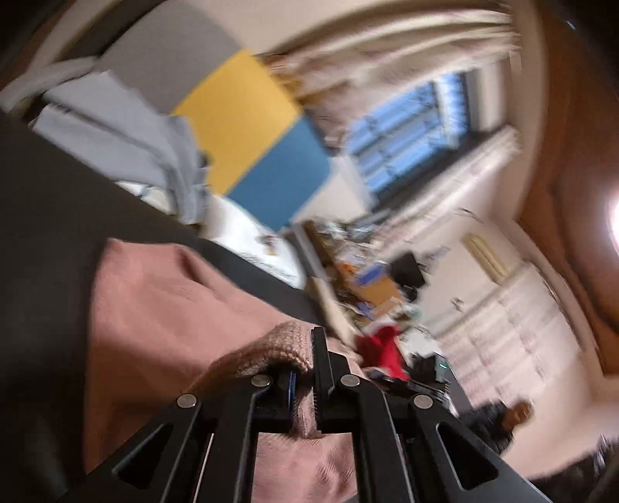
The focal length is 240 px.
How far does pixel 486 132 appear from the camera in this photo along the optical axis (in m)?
1.497

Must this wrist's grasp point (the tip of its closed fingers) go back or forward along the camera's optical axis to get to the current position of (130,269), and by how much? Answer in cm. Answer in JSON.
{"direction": "forward", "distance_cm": 6.8}

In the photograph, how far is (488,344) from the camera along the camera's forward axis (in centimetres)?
236.4

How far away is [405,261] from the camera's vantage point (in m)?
2.580

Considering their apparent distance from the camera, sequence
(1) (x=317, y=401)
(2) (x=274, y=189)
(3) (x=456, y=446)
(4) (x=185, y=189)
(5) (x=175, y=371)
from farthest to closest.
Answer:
1. (2) (x=274, y=189)
2. (4) (x=185, y=189)
3. (5) (x=175, y=371)
4. (1) (x=317, y=401)
5. (3) (x=456, y=446)

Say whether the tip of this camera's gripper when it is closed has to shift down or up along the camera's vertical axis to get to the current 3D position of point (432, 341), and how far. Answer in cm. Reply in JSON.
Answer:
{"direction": "down", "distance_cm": 90.0}

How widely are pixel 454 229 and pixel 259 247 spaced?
266.7 cm

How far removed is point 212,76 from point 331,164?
734 millimetres

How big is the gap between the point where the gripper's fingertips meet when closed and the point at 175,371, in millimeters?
137

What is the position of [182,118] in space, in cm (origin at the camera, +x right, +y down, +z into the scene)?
(-39.0, -48.4, 58.2)

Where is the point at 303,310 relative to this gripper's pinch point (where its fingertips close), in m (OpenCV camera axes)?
(-0.001, 0.066, 0.461)

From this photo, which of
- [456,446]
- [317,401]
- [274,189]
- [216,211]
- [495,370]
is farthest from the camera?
[495,370]

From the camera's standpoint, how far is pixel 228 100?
65.3 centimetres

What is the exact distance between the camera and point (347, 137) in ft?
3.286

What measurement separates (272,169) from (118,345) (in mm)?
934

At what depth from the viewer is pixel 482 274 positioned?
2.704 m

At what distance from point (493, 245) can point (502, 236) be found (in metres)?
0.242

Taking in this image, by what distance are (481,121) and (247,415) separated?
2614mm

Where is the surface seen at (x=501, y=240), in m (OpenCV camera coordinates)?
(2.917, -0.443, 2.626)

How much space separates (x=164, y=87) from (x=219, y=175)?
16.48 inches

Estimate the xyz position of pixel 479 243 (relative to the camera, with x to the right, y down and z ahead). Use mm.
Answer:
(2536, -384, 2781)

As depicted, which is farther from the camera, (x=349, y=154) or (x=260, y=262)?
(x=349, y=154)

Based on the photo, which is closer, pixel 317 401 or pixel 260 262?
pixel 317 401

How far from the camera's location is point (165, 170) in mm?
510

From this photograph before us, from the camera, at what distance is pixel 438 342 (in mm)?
2764

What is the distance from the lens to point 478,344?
2.446 metres
